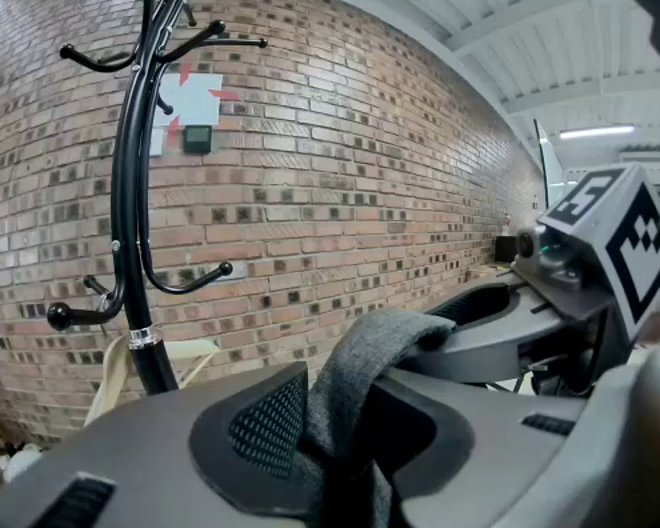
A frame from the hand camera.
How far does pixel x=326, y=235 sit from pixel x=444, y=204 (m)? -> 0.846
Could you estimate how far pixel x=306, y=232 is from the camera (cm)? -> 69.9
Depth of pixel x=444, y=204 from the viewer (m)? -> 1.109
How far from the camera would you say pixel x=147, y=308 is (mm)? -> 203
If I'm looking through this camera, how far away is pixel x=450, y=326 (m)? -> 0.093
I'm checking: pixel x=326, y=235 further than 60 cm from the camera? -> yes
